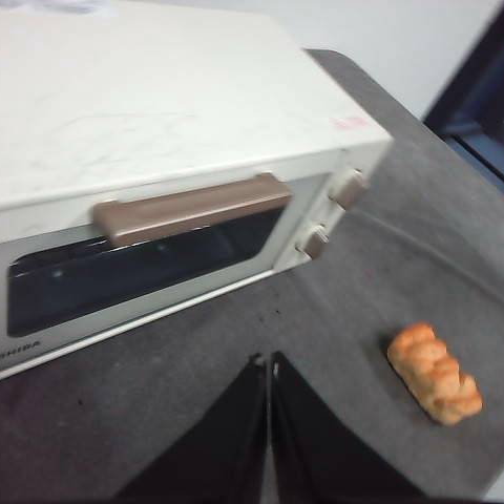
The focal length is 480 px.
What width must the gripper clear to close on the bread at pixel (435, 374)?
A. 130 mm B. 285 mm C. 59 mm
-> C
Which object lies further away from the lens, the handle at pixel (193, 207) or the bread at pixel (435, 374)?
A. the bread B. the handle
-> A
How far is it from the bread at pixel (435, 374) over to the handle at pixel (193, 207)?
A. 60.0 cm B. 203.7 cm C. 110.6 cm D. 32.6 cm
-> D
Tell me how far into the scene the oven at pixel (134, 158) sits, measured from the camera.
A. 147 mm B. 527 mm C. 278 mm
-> C
